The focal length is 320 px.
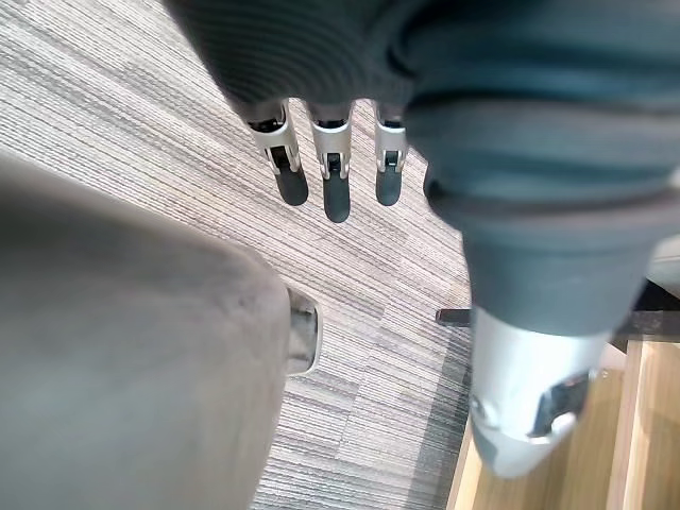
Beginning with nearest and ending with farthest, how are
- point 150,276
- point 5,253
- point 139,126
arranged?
point 5,253 < point 150,276 < point 139,126

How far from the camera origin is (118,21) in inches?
14.09

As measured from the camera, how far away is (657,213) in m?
0.042

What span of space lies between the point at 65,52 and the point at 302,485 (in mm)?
557

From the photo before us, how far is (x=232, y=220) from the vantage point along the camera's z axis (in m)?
0.394

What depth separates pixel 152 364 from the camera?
0.074 metres

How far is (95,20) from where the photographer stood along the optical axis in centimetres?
34.8

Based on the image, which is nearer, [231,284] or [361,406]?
[231,284]

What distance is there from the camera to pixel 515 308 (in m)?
0.052

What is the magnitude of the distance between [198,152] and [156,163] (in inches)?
1.83

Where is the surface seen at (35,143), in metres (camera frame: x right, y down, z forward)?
(-0.309, -0.117, 0.315)

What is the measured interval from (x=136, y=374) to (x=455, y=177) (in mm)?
77

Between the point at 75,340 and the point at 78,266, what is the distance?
0.055 ft

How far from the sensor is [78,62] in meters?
0.337

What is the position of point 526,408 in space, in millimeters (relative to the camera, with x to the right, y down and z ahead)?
(33, 27, 61)

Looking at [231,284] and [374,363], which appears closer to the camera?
[231,284]

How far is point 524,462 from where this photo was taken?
0.069 m

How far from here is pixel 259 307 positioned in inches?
4.52

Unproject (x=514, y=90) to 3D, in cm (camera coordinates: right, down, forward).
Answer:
(2.0, -2.1, 3.9)

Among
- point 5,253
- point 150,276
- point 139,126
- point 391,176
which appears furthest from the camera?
point 139,126

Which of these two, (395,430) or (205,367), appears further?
(395,430)

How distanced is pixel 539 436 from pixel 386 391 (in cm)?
43.5

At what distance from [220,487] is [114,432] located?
3.7 centimetres
